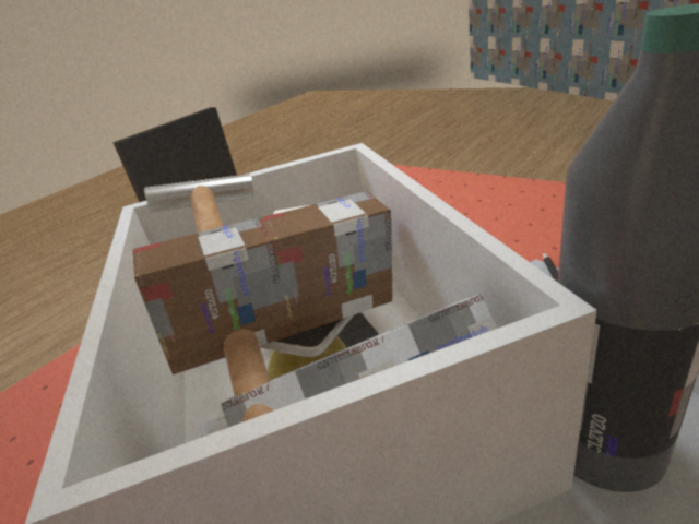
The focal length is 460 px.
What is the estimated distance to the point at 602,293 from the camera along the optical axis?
26.1cm

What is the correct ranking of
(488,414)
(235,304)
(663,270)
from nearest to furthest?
(663,270) < (488,414) < (235,304)

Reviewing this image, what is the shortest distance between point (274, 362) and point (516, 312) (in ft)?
0.623

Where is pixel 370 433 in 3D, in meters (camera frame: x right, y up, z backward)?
(0.011, -0.092, -0.245)

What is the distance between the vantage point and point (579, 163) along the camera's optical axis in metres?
0.255

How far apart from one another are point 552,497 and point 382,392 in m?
0.203

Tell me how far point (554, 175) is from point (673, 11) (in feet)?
8.838

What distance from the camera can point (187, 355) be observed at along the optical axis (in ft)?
1.054

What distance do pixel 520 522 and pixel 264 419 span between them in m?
0.221

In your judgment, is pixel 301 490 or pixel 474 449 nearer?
pixel 301 490

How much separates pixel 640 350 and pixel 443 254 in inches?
6.92

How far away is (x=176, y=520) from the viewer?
22.9 cm

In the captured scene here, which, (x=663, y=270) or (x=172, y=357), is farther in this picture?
(x=172, y=357)

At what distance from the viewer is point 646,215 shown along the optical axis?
0.225 m

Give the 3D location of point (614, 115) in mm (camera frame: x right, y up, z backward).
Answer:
(137, 76, -236)

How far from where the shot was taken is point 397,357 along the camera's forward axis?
29.4cm

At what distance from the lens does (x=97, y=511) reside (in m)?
0.210

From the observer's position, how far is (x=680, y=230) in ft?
0.732

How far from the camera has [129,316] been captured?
391mm

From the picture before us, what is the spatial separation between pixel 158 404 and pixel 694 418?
0.447 m

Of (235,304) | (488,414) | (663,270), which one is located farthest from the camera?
(235,304)

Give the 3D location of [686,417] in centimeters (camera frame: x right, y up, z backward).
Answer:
(27.7, -12.8, -37.6)

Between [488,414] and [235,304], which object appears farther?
[235,304]
